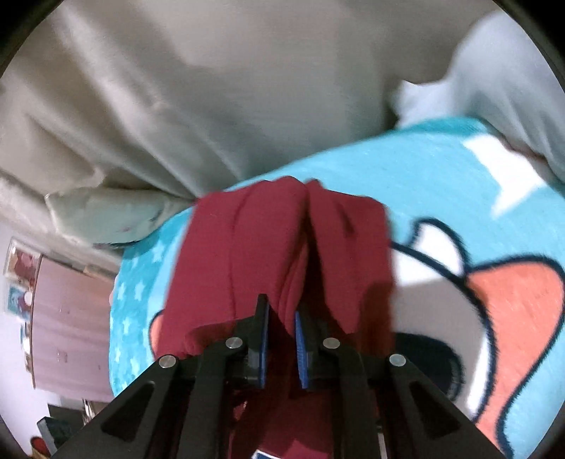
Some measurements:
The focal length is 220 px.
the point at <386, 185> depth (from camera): 0.18 metres
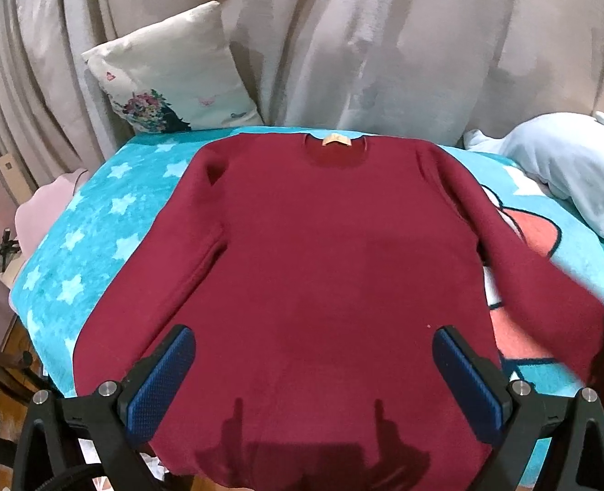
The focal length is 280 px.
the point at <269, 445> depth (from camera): 0.18 metres
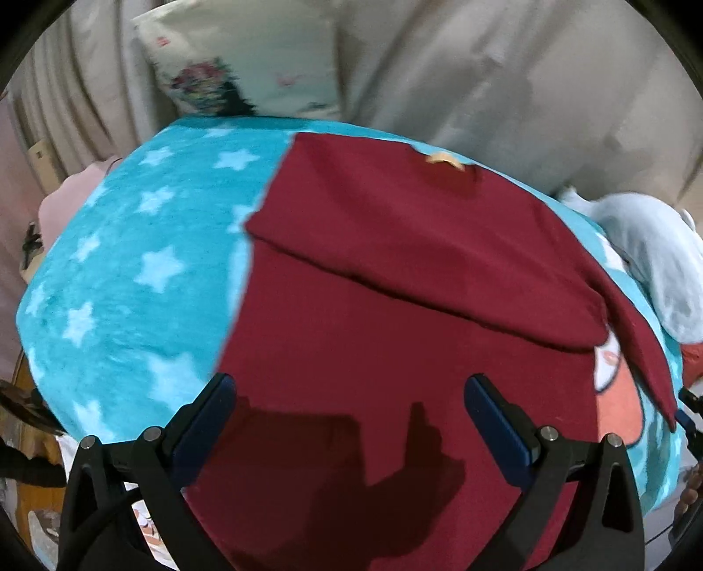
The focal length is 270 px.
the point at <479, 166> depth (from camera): 0.32 metres
